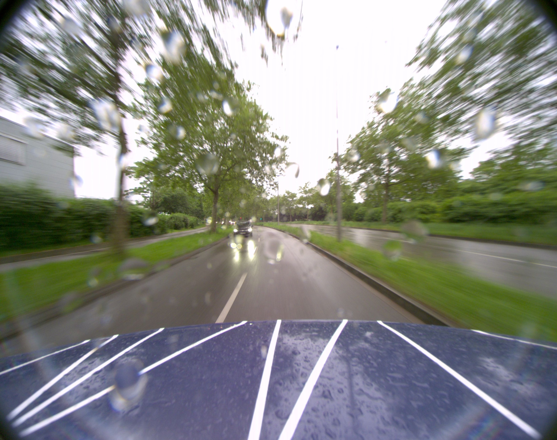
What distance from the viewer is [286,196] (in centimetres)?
7072

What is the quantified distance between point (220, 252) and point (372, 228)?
17486 millimetres

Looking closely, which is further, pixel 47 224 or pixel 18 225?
pixel 47 224

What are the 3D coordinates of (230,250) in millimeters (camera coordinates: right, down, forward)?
(-2816, 1647, 11277)

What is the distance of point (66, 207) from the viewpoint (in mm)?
12100

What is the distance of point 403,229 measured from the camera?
660 inches

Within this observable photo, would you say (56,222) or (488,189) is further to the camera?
(488,189)

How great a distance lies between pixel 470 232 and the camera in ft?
35.9

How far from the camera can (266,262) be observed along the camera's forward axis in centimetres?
763

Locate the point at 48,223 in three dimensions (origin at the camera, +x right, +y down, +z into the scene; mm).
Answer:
(-12365, 96, 10484)

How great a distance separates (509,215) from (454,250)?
16.6 metres

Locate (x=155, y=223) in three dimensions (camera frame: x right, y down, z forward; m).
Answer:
(-13.76, 0.12, 21.72)

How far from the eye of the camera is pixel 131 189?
2941 cm

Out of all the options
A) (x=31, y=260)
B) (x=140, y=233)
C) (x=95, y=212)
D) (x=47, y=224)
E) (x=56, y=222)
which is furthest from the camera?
(x=140, y=233)

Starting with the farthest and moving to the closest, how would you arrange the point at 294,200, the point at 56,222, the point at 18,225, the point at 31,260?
the point at 294,200 → the point at 56,222 → the point at 18,225 → the point at 31,260

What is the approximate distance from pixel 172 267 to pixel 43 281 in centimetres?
320

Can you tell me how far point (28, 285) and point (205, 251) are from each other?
6977 millimetres

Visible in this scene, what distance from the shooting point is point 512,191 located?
75.4 ft

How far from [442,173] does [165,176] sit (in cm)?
2799

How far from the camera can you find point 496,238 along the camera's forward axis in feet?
31.1

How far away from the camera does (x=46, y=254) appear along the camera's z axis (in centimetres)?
1002

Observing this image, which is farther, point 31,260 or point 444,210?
point 444,210

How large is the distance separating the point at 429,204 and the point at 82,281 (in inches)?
1379
